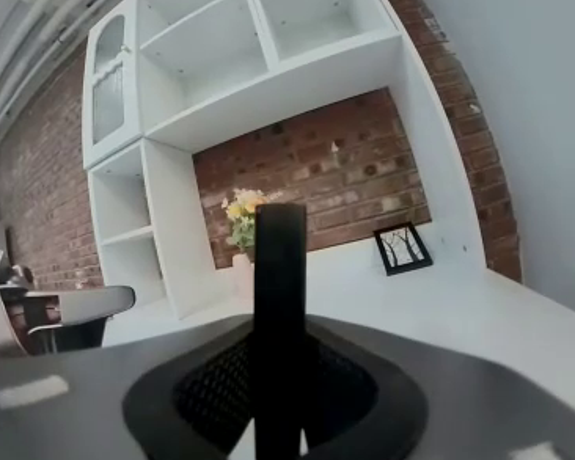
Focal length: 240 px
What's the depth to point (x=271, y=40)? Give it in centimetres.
43.2
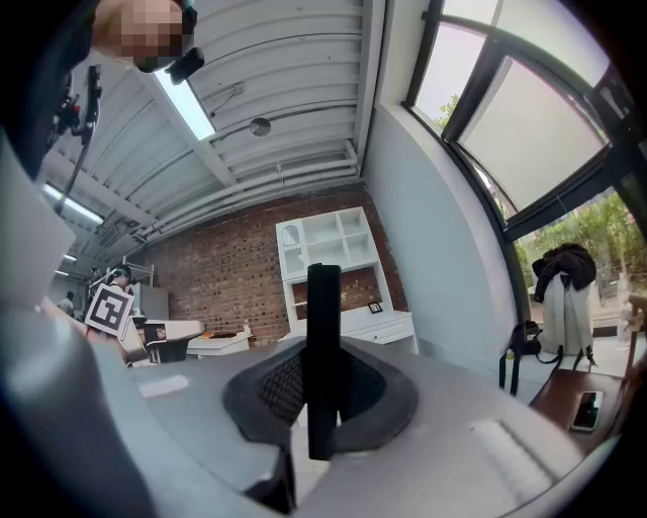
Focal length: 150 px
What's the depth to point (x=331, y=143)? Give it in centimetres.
176.6
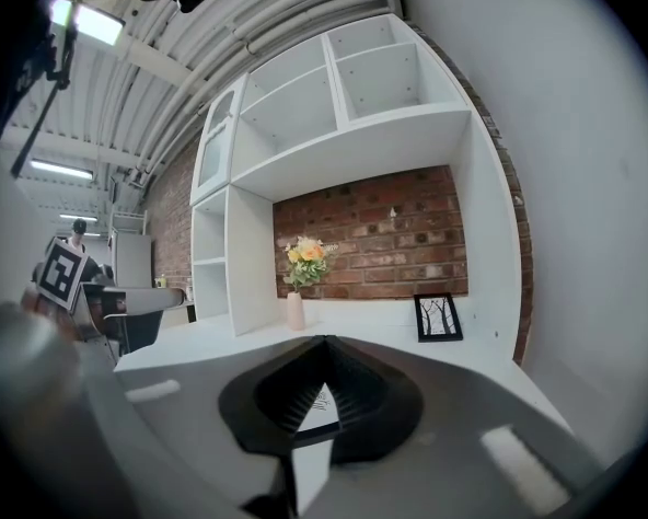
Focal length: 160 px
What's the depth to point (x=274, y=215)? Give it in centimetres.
77.4
